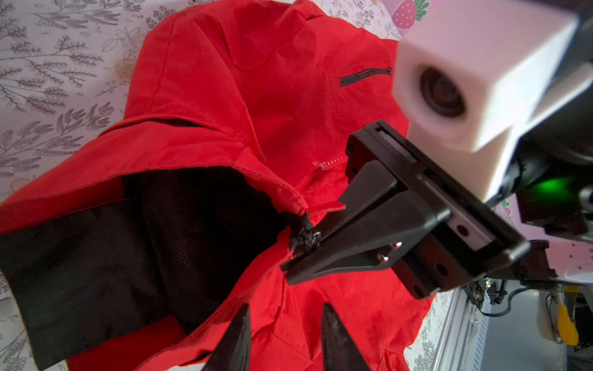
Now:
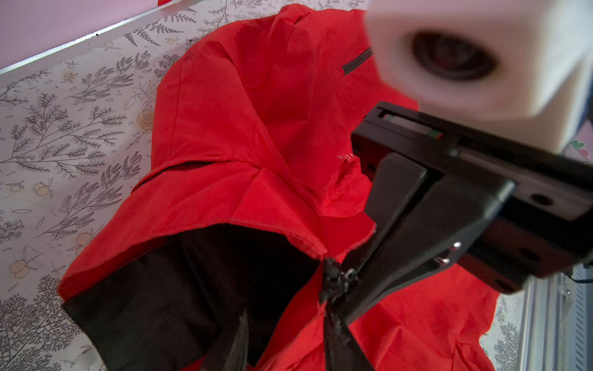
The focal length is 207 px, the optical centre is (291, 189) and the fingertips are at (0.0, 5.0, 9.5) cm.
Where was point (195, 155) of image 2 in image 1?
[183, 116]
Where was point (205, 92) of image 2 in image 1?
[197, 58]
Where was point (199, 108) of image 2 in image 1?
[188, 73]
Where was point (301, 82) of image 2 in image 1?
[298, 79]
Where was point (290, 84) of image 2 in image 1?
[287, 77]
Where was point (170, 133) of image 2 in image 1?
[154, 89]
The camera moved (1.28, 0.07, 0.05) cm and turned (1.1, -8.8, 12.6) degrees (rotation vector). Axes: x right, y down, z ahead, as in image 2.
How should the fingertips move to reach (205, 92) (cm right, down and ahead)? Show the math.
Same point in image 1: (197, 58)
Lens distortion: small, but non-square pixels can throw off triangulation
Estimated depth ~ 19.3 cm
Right of the camera ~ -8.0 cm
Down from the camera ~ -8.5 cm
Offset = (right, down, depth) - fingertips = (-8.0, -8.5, 19.3) - (0.0, 5.0, 9.5) = (-8.0, -13.5, 9.8) cm
Is that point where the fingertips would close? no
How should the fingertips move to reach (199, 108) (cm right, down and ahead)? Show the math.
Same point in image 1: (188, 73)
Lens distortion: small, but non-square pixels can throw off triangulation
Estimated depth ~ 18.5 cm
Right of the camera ~ -8.2 cm
Down from the camera ~ -6.8 cm
Offset = (right, down, depth) - fingertips = (-8.2, -6.8, 18.5) - (0.0, 5.0, 9.5) = (-8.2, -11.8, 9.0) cm
Is that point where the fingertips would close? no
